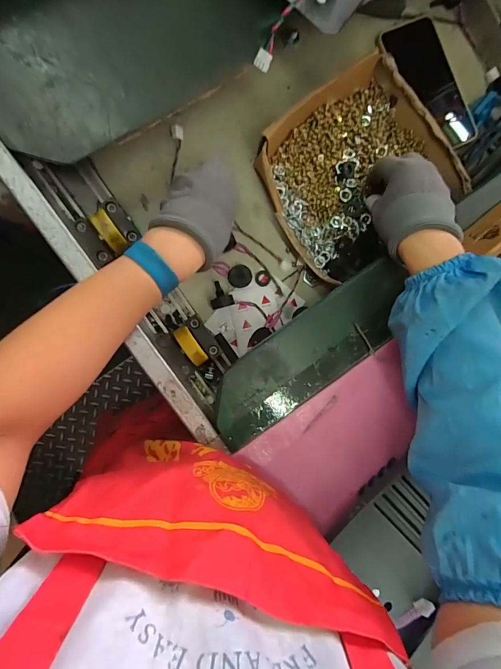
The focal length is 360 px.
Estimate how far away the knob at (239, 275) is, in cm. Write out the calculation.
Endpoints: (227, 276), (252, 276)
Actual size ≈ 3.1 cm
Size in pixels = 252 − 227 = 25 px
Depth = focal length × actual size / size in pixels = 360 × 3.1 / 25 = 44.6 cm
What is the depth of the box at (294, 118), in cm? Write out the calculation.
Endpoints: (277, 223), (430, 114)
Actual size ≈ 22.3 cm
Size in pixels = √((430 − 277)² + (223 − 114)²) = 188 px
Depth = focal length × actual size / size in pixels = 360 × 22.3 / 188 = 42.7 cm
